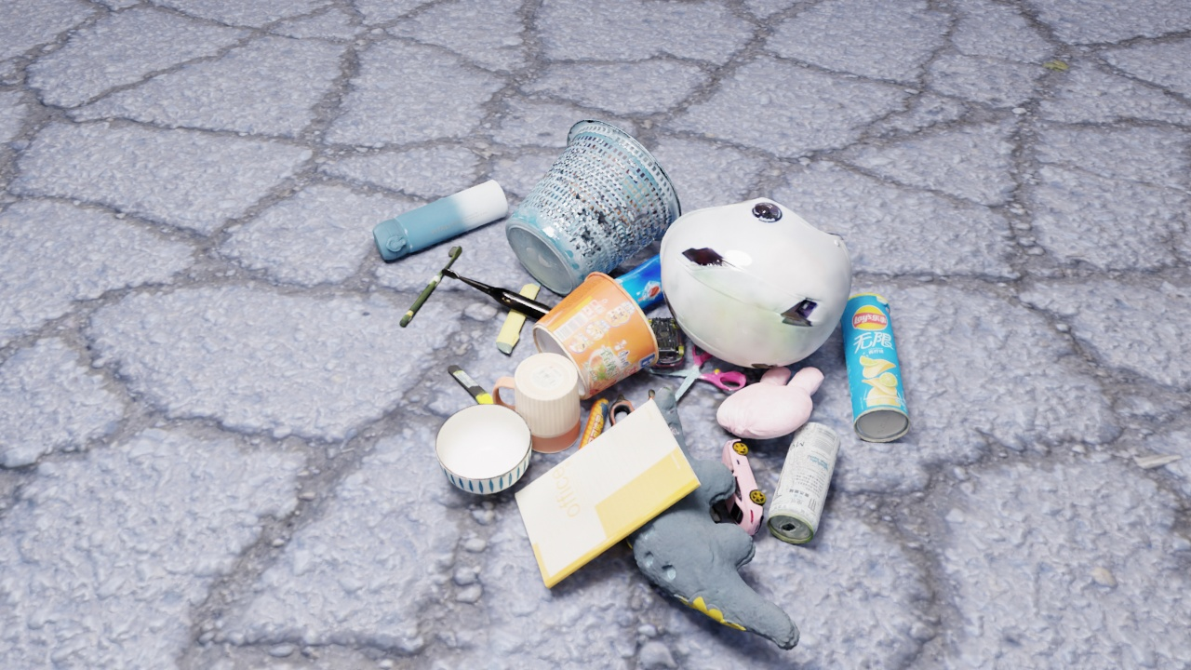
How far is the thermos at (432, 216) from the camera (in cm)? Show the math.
Edge pixels: (376, 244), (505, 194)
Actual size parallel to the image plane ≈ 22.1 cm
Apparent size = √((505 - 376)² + (244 - 194)²) = 138 px
Focal length ≈ 850 px
Depth = focal length × actual size / apparent size = 850 × 22.1 / 138 = 136.1 cm
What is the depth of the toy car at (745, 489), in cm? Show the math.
Edge pixels: (725, 443), (757, 531)
Actual size parallel to the image plane ≈ 11.2 cm
Apparent size = √((757 - 725)² + (531 - 443)²) = 94 px
Depth = focal length × actual size / apparent size = 850 × 11.2 / 94 = 101.3 cm
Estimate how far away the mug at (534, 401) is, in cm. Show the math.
Edge pixels: (541, 353), (541, 453)
Actual size parallel to the image plane ≈ 12.7 cm
Apparent size = 453 - 353 = 100 px
Depth = focal length × actual size / apparent size = 850 × 12.7 / 100 = 108.0 cm
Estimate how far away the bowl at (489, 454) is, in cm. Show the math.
Edge pixels: (435, 449), (531, 449)
Actual size parallel to the image plane ≈ 11.8 cm
Apparent size = 531 - 435 = 96 px
Depth = focal length × actual size / apparent size = 850 × 11.8 / 96 = 104.5 cm
